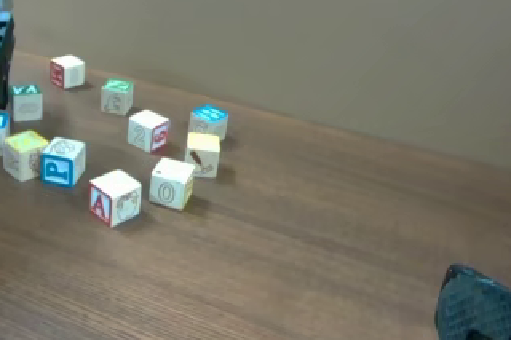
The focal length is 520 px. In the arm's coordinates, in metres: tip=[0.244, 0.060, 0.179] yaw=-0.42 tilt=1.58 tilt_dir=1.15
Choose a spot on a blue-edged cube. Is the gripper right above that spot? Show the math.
Blue-edged cube: pixel (63, 157)
Where the gripper would land: below the image
Gap right in the image ≈ -0.088 m
Gap up in the image ≈ 0.303 m
Image right, in the arm's axes = (cos(yaw), sin(yaw)) = (cos(-0.42), sin(-0.42)) = (0.913, -0.408)
Image up, in the arm's axes = (-sin(yaw), cos(yaw)) = (0.408, 0.913)
Move = gap right × image right + gap up × image up = -0.088 × (0.913, -0.408) + 0.303 × (0.408, 0.913) = (0.043, 0.313) m
Target = tip + move = (0.244, 0.060) + (0.043, 0.313) = (0.287, 0.373) m
Distance to move = √(0.043² + 0.313²) = 0.316 m
Lined up (within 0.02 m)? 0.316 ≥ 0.02, so no
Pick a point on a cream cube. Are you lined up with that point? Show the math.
Cream cube: pixel (170, 190)
Where the gripper would land: below the image
Gap right in the image ≈ 0.004 m
Gap up in the image ≈ 0.287 m
Image right, in the arm's axes = (cos(yaw), sin(yaw)) = (cos(-0.42), sin(-0.42)) = (0.913, -0.408)
Image up, in the arm's axes = (-sin(yaw), cos(yaw)) = (0.408, 0.913)
Move = gap right × image right + gap up × image up = 0.004 × (0.913, -0.408) + 0.287 × (0.408, 0.913) = (0.121, 0.260) m
Target = tip + move = (0.244, 0.060) + (0.121, 0.260) = (0.365, 0.320) m
Distance to move = √(0.121² + 0.260²) = 0.287 m
Lined up (within 0.02 m)? 0.287 ≥ 0.02, so no
